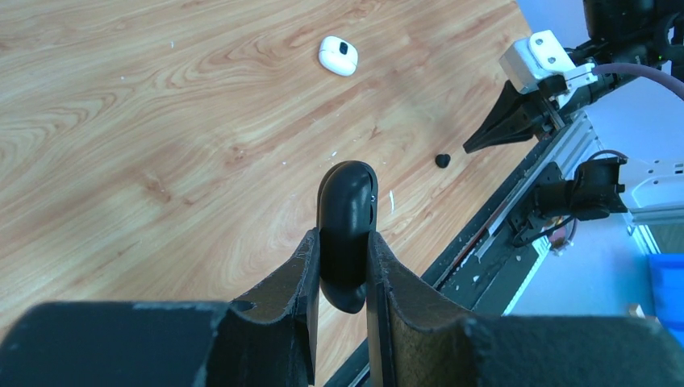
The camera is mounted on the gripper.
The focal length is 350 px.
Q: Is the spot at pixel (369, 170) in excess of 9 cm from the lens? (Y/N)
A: Y
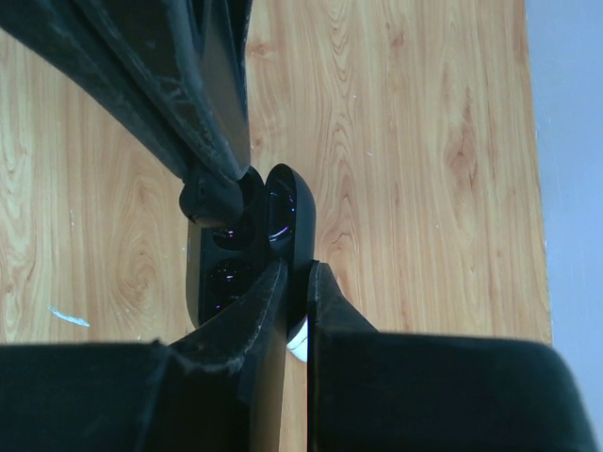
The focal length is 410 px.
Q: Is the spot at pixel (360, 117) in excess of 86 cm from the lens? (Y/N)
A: N
